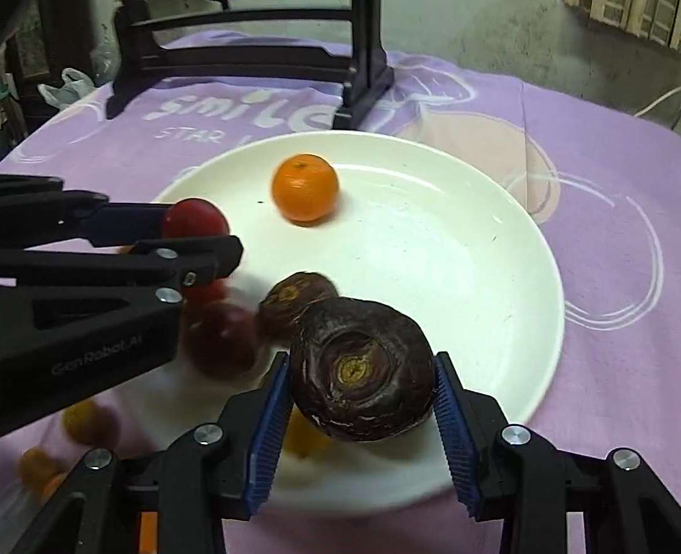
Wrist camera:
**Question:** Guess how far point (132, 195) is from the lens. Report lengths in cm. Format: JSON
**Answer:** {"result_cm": 29}

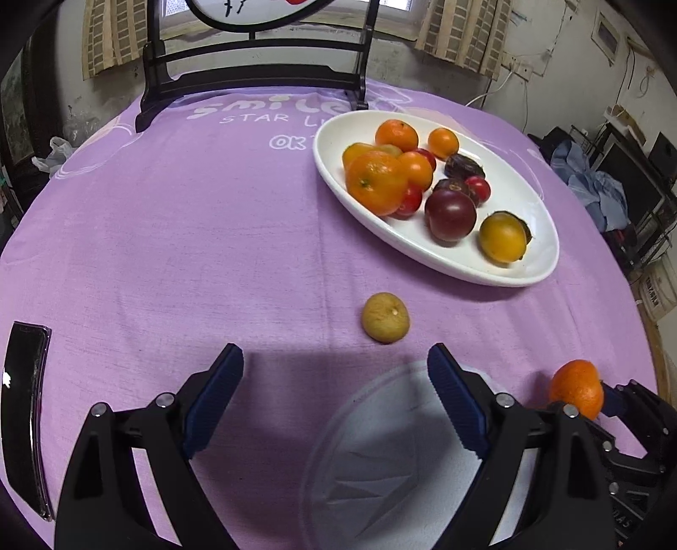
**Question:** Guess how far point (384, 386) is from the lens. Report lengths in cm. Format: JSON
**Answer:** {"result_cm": 13}

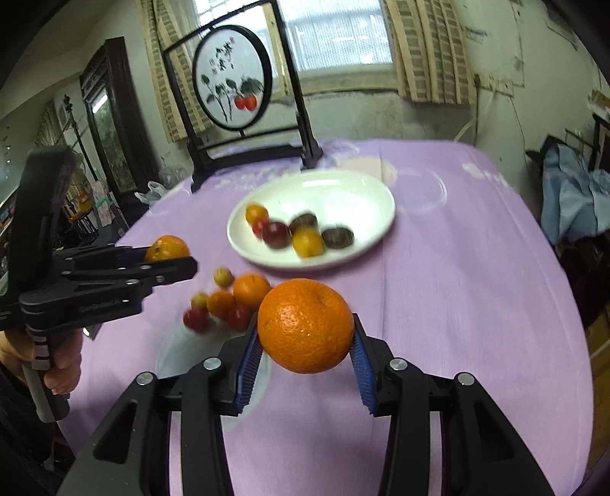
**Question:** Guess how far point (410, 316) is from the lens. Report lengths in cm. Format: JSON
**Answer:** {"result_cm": 22}

